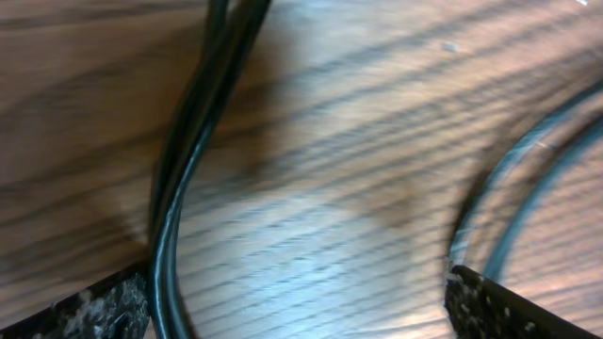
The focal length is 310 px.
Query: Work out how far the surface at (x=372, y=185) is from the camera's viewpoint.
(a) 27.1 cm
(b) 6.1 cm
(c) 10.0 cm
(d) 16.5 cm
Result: c
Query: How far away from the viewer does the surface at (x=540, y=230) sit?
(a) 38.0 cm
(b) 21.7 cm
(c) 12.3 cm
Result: c
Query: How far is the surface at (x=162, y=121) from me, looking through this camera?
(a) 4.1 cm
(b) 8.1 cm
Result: b
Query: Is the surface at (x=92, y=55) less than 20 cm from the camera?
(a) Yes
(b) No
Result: a
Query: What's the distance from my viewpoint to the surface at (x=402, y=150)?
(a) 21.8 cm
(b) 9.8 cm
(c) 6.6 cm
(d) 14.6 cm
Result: b
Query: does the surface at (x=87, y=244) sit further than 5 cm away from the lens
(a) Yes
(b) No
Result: a
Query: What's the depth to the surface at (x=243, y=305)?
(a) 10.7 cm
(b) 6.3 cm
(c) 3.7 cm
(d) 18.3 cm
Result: a
